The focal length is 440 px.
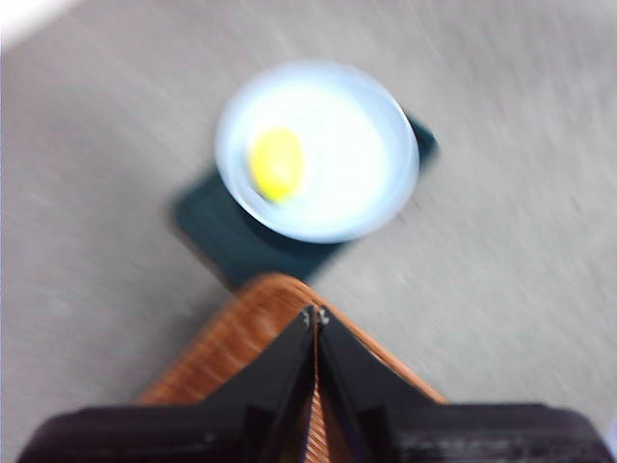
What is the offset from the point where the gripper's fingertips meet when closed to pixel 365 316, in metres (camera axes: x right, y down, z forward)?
(0.048, 0.054, 0.286)

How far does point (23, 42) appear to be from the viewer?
0.57m

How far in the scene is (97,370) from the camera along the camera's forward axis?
0.40 metres

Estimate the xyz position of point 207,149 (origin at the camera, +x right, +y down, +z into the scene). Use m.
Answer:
(-0.124, -0.095, 0.503)

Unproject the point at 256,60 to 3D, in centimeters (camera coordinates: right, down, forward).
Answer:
(-7.4, -21.7, 55.4)

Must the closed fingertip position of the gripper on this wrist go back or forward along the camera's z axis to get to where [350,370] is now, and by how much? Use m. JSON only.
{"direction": "back", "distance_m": 0.042}

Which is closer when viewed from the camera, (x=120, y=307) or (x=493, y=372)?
(x=493, y=372)

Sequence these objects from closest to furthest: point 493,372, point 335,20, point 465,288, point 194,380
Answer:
point 194,380, point 493,372, point 465,288, point 335,20

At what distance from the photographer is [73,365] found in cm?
40.7

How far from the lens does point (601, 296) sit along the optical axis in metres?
0.42

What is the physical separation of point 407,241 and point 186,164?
25.9cm

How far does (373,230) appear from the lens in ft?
1.49

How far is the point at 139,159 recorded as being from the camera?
19.65 inches

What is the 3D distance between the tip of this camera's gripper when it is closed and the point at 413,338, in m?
0.30

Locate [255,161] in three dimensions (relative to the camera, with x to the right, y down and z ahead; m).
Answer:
(-0.059, -0.070, 0.434)

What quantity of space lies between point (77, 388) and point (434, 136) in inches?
17.49

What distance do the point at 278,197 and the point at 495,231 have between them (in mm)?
225

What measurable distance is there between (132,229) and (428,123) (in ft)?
1.15

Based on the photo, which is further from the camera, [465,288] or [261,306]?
[465,288]

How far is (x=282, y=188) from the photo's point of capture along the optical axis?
17.20 inches

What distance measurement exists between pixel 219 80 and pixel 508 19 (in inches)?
14.95

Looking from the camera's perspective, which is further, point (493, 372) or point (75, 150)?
point (75, 150)

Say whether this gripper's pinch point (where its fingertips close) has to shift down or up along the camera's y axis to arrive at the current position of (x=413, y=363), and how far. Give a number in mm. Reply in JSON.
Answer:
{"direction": "down", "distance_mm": 93}

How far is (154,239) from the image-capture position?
457mm

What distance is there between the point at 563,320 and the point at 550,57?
33.2 cm

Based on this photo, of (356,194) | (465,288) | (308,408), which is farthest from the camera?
(356,194)

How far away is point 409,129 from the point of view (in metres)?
0.48
